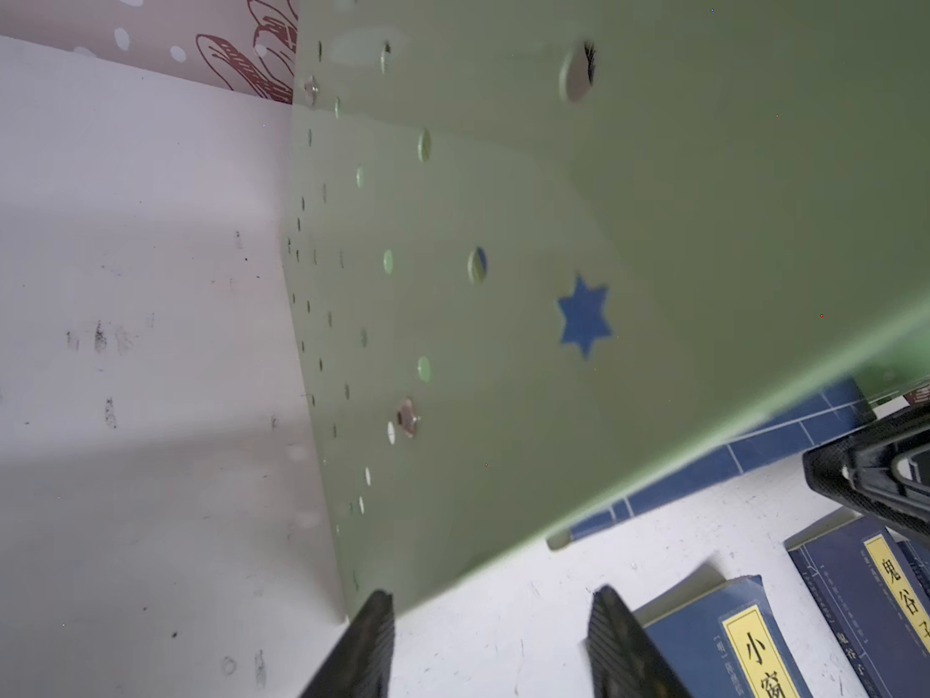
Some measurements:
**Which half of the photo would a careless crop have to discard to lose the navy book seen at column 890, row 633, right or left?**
right

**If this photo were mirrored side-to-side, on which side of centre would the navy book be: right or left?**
left

